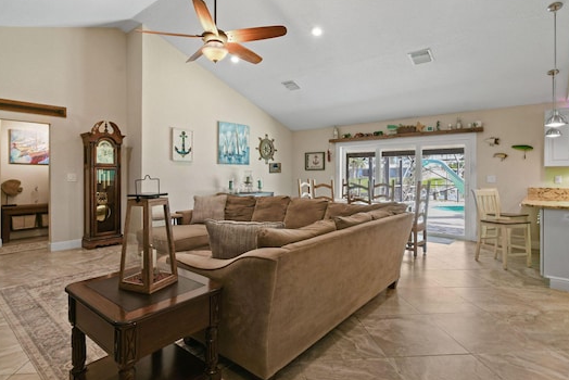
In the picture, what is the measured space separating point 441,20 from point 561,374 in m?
3.67

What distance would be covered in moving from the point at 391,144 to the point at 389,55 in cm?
249

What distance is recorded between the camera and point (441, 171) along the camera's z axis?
6.45 m

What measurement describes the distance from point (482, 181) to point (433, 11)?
3.37 meters

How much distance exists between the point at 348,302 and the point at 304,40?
151 inches

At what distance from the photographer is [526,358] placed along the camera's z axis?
2.19 metres

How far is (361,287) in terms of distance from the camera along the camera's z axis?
2.60 m

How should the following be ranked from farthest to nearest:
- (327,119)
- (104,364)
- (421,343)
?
(327,119)
(421,343)
(104,364)

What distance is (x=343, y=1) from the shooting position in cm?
384

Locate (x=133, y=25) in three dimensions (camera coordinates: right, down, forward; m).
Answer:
(-2.57, -2.78, 5.05)

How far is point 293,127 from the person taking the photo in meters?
8.01

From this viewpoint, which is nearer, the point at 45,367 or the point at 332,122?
the point at 45,367

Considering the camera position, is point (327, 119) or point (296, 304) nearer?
point (296, 304)

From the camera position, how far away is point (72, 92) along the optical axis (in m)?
4.80

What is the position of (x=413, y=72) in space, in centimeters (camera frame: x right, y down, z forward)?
(200, -186, 501)

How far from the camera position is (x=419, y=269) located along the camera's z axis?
4.13m

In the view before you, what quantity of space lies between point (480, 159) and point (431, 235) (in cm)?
170

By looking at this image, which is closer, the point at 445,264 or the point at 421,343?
the point at 421,343

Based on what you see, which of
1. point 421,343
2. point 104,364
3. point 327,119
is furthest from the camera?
point 327,119

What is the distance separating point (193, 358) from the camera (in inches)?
71.0

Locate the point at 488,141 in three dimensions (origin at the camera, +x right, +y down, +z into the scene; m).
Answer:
(3.58, -0.86, 5.78)

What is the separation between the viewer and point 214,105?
6.17m

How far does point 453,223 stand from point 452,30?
3844 millimetres
